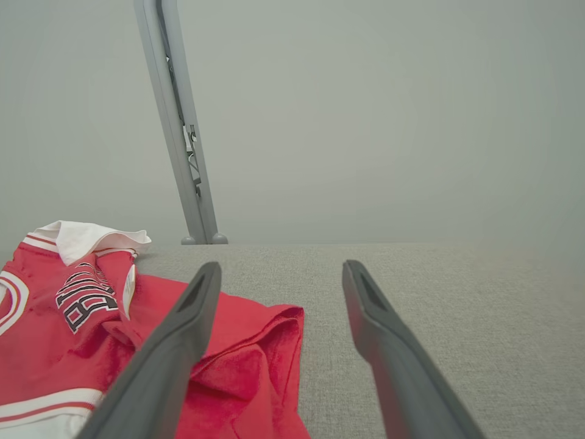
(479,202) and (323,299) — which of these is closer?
(323,299)

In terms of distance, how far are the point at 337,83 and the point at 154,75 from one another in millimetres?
358

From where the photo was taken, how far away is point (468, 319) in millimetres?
264

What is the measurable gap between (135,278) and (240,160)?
1.303 feet

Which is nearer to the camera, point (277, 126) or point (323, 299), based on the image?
point (323, 299)

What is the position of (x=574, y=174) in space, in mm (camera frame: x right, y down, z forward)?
(554, -88, 604)

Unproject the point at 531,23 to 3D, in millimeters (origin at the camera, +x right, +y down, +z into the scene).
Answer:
(397, -326, 522)

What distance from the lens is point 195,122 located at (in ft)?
2.096

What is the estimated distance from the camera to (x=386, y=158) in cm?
63.0

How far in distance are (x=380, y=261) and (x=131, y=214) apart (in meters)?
0.610

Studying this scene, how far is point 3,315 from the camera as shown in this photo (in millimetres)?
270

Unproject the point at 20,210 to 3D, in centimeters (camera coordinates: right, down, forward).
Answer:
(-69.8, -2.5, 72.4)

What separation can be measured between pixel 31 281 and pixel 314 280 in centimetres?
32.6

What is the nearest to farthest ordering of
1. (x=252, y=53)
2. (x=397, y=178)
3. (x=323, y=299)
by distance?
(x=323, y=299)
(x=252, y=53)
(x=397, y=178)

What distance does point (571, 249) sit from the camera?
0.661 m

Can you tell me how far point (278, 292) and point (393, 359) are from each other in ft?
0.793

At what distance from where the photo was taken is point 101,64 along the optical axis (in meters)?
0.591

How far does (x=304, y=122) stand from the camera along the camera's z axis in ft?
2.028

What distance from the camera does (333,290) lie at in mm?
306

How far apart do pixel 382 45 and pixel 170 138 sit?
450 millimetres

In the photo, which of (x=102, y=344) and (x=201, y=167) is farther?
(x=201, y=167)

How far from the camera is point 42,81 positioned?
0.605 meters

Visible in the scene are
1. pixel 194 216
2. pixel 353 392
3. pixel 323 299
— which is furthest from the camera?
pixel 194 216
